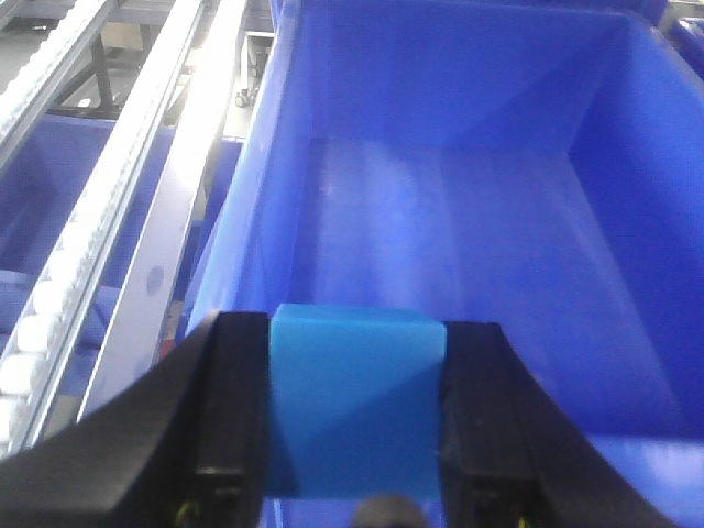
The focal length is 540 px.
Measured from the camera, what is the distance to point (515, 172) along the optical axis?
2.007ft

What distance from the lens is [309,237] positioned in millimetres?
518

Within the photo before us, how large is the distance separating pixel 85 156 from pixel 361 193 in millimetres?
664

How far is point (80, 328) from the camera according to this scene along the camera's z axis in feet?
1.520

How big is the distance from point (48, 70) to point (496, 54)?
23.21 inches

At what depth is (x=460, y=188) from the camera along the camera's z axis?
58.5cm

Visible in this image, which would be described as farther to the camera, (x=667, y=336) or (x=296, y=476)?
(x=667, y=336)

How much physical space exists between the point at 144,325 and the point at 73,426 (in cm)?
36.1

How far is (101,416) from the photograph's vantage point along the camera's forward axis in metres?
0.075

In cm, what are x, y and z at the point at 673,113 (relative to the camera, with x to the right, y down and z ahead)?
(27.8, -10.4, 45.4)

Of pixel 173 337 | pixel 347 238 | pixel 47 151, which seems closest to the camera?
pixel 173 337

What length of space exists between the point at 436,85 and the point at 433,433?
0.523 m

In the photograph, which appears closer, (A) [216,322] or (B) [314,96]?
(A) [216,322]

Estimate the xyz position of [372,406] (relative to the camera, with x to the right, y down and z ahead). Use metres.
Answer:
(0.006, 0.031, 0.101)

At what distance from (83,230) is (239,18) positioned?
47.2 centimetres

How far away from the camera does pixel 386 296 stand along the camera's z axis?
473mm

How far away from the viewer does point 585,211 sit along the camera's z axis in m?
0.568

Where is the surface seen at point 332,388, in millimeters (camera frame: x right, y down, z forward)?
(-1, 28, 100)

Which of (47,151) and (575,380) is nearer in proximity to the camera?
(575,380)

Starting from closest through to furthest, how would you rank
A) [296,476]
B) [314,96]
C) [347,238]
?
[296,476]
[347,238]
[314,96]

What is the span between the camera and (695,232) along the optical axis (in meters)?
0.414

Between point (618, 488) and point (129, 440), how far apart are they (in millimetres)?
61

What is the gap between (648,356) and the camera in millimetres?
442
